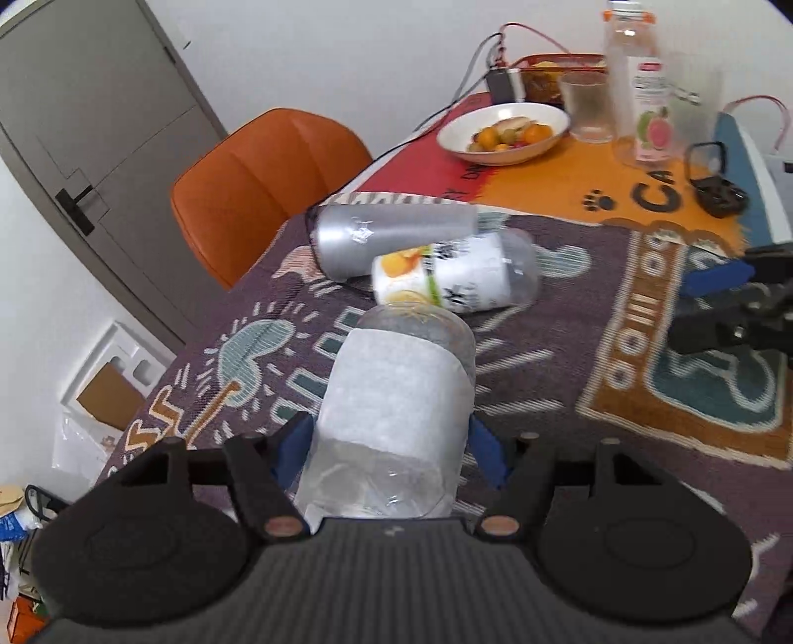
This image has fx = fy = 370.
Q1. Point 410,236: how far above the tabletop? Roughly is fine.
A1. approximately 48 millimeters

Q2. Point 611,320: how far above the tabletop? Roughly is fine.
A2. approximately 0 millimeters

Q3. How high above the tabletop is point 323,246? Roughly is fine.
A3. approximately 59 millimeters

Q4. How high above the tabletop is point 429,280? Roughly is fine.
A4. approximately 50 millimeters

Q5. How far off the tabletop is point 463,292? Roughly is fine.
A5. approximately 37 millimeters

